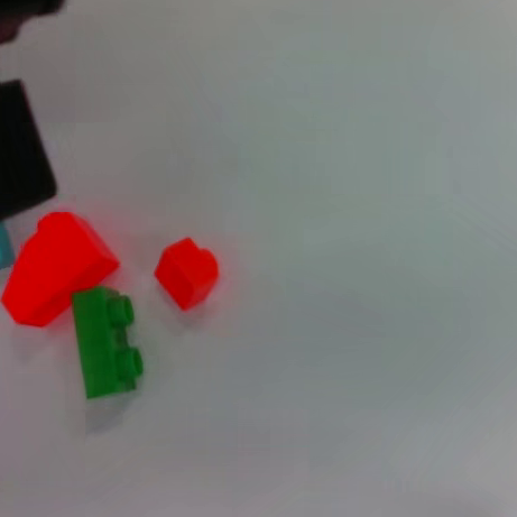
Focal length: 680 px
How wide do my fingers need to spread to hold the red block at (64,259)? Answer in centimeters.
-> 2.0 centimeters
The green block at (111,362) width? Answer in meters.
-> 0.014 meters
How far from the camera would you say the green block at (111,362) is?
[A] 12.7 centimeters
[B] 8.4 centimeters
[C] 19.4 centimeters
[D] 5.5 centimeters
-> C
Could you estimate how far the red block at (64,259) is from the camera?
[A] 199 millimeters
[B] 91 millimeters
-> A
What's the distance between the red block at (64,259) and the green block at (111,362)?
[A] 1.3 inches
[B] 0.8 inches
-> A
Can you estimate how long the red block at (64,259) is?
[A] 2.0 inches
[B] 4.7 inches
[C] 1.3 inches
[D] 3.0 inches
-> C
